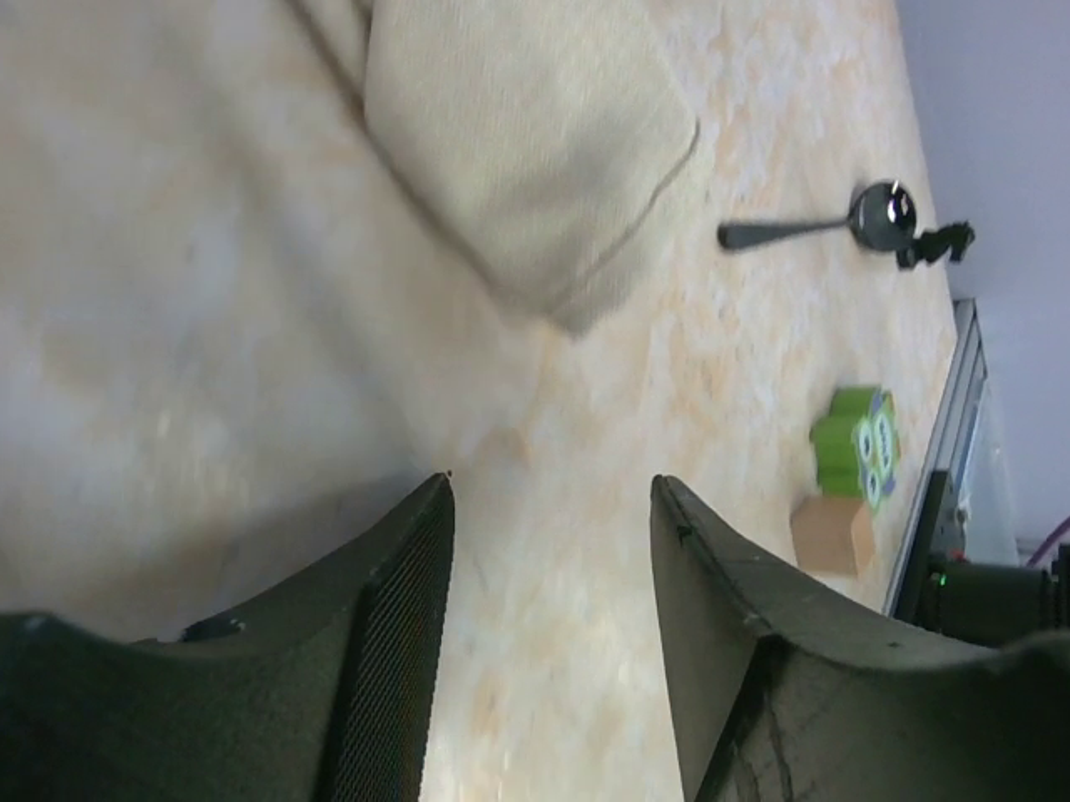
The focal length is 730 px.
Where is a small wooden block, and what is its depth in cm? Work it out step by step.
Pixel: (831, 525)
Edges: (793, 536), (873, 536)
Size in the image = 873 − 793 = 80 px
Actual size ≈ 3.2 cm
Distance = focal length × actual size ÷ size in the image = 730 × 3.2 ÷ 80 = 29.2 cm
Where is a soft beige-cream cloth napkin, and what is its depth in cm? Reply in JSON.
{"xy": [530, 117], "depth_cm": 14.7}
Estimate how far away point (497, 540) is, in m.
0.166
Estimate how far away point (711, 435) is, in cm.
24.9
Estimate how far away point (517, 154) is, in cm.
14.6
